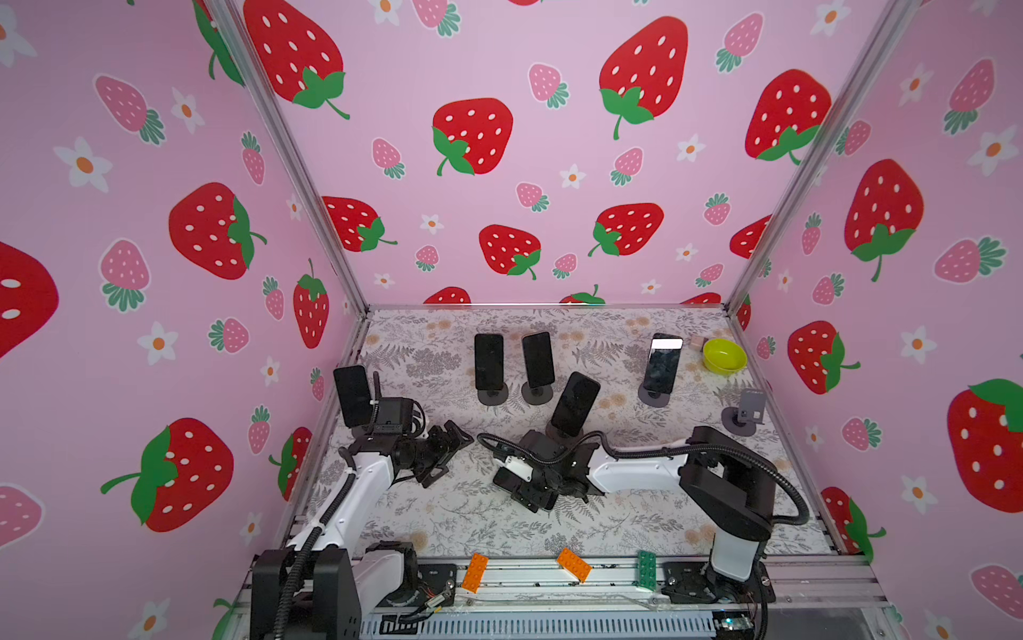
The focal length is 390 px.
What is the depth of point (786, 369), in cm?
99.4
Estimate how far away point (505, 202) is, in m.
1.00
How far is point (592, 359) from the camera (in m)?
1.11
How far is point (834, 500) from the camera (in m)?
0.86
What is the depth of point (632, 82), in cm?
80.1
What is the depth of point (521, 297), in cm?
124.6
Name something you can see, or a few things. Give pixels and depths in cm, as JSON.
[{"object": "black phone on wooden stand", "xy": [571, 409], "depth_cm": 101.6}, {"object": "black phone", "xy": [664, 353], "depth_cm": 95.9}, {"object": "small pink white block", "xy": [696, 341], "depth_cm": 112.0}, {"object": "grey stand", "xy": [751, 410], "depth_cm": 92.6}, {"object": "grey stand", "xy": [655, 399], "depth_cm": 102.2}, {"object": "green brick", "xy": [647, 561], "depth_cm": 76.8}]
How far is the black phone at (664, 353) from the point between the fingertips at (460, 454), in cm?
54.4
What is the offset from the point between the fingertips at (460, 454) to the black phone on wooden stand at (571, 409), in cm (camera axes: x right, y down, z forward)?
26.4, -7.1, 16.2
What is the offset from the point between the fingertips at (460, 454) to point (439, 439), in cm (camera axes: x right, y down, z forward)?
-2.5, -5.5, -8.9
